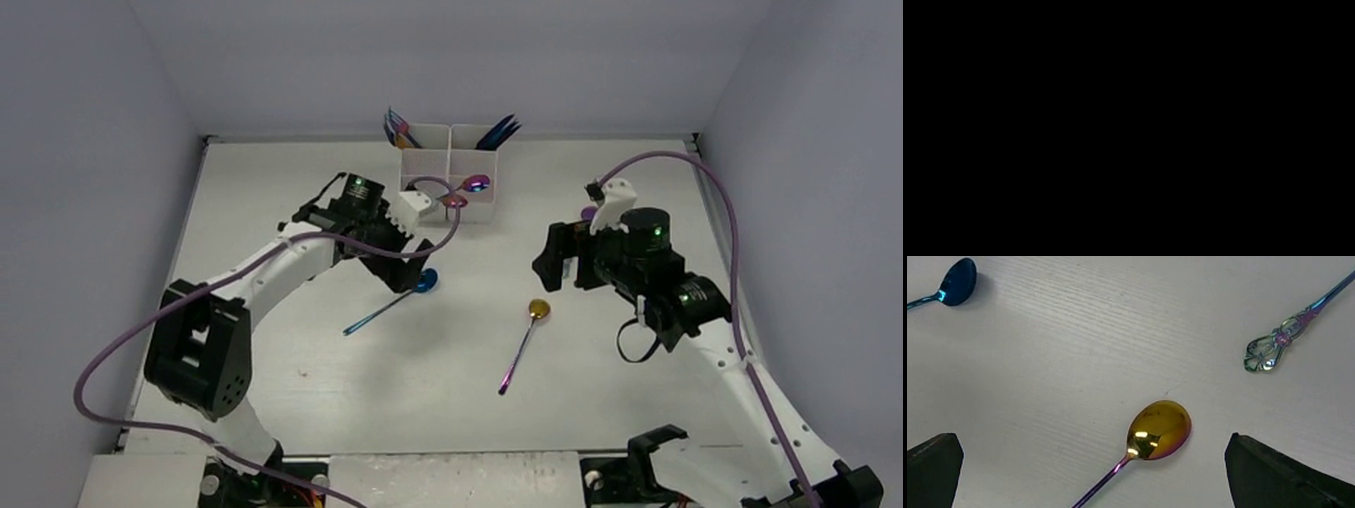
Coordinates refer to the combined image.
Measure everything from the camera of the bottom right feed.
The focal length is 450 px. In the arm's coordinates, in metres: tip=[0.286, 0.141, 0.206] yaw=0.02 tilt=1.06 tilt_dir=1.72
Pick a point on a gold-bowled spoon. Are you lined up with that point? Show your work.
Gold-bowled spoon: at (1158, 430)
Spot straight below the gripper: (1151, 456)
Error right in the picture ≈ 0.005 m
Error up in the picture ≈ 0.019 m
Picture right, in the arm's axes = (cos(yaw), sin(yaw)) = (cos(0.02), sin(0.02)) = (1.000, 0.020)
Picture up, in the arm's axes = (-sin(yaw), cos(yaw)) = (-0.020, 1.000)
Move = error right * picture right + error up * picture up = 0.005 * (1.000, 0.020) + 0.019 * (-0.020, 1.000) = (0.005, 0.019) m
Target = tip + move = (0.286, 0.141) + (0.005, 0.019) = (0.291, 0.160) m
Distance to move = sqrt(0.005^2 + 0.019^2) = 0.01965 m
Lined up (within 0.02 m)? 0.01965 < 0.02, so yes
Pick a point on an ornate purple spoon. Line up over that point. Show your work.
Ornate purple spoon: at (1349, 281)
Spot straight below the gripper: (1151, 456)
Error right in the picture ≈ 0.149 m
Error up in the picture ≈ 0.124 m
Picture right, in the arm's axes = (cos(yaw), sin(yaw)) = (cos(0.02), sin(0.02)) = (1.000, 0.020)
Picture up, in the arm's axes = (-sin(yaw), cos(yaw)) = (-0.020, 1.000)
Move = error right * picture right + error up * picture up = 0.149 * (1.000, 0.020) + 0.124 * (-0.020, 1.000) = (0.147, 0.127) m
Target = tip + move = (0.286, 0.141) + (0.147, 0.127) = (0.433, 0.268) m
Distance to move = sqrt(0.147^2 + 0.127^2) = 0.194 m
Already lined up (within 0.02 m)? 0.194 >= 0.02, so no
